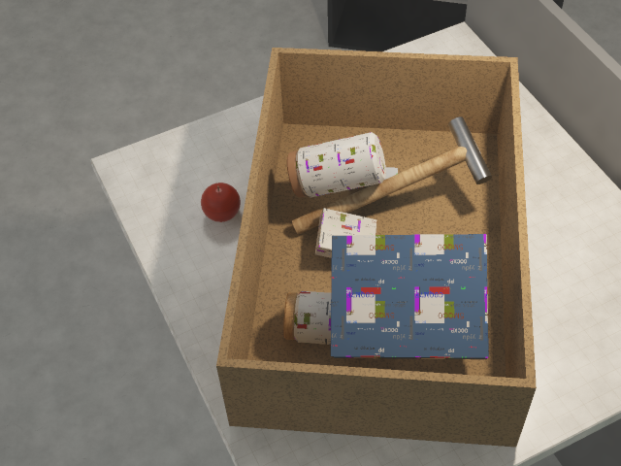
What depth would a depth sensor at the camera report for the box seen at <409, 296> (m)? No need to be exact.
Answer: 1.3 metres
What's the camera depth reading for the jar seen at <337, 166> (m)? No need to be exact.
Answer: 1.5 metres
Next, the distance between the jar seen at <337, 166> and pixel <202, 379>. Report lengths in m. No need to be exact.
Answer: 0.4 metres
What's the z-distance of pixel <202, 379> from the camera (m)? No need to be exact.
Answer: 1.4 metres
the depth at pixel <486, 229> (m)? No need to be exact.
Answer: 1.5 metres
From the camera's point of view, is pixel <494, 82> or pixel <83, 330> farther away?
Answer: pixel <83, 330>
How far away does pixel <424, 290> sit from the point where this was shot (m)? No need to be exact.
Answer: 1.3 metres
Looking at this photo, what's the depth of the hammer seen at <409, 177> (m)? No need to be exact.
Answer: 1.5 metres
